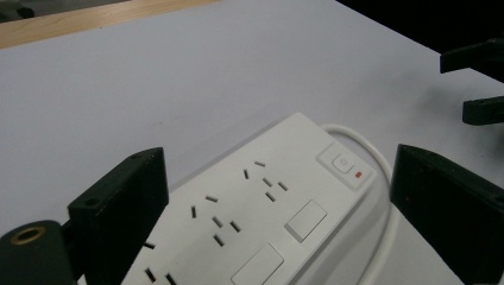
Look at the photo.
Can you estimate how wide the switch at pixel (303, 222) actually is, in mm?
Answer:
14 mm
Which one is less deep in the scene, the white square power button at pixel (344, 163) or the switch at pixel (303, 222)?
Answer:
The switch
